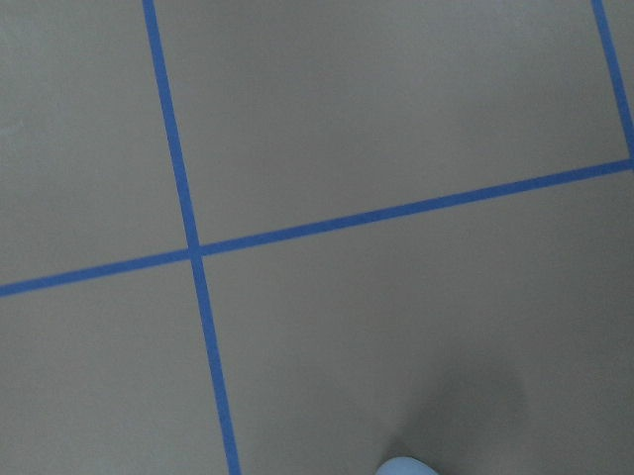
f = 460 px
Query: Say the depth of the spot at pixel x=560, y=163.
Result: 16.0in.
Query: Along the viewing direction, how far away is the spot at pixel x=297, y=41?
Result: 16.2in.
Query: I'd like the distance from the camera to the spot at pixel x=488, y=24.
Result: 16.3in.
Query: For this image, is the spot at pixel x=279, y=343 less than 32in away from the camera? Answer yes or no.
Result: Yes.
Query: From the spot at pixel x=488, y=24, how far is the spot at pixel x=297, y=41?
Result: 6.8in.
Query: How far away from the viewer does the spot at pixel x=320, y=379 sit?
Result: 15.6in.
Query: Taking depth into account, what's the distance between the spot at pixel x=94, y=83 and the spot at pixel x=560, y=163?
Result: 16.5in.
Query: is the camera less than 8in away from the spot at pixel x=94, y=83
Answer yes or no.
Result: No.
